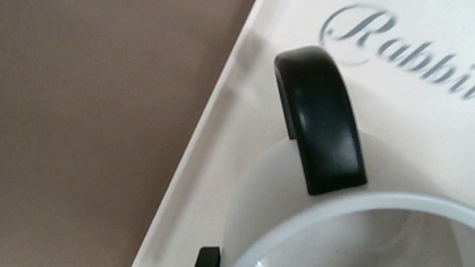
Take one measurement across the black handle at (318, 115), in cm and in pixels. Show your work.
Real size ≈ 4.1 cm
Edge pixels: (303, 48), (336, 191)
Size in the image = sqrt((336 - 303)^2 + (191 - 48)^2) = 147 px
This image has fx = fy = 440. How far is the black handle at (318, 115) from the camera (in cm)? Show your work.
Distance from the camera = focal length * real size / size in the image = 440 * 4.1 / 147 = 12.3 cm
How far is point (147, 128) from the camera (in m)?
0.20
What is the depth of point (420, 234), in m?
0.19
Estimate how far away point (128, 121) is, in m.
0.20
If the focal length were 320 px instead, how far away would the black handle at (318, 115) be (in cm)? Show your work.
Distance from the camera = focal length * real size / size in the image = 320 * 4.1 / 147 = 8.9 cm
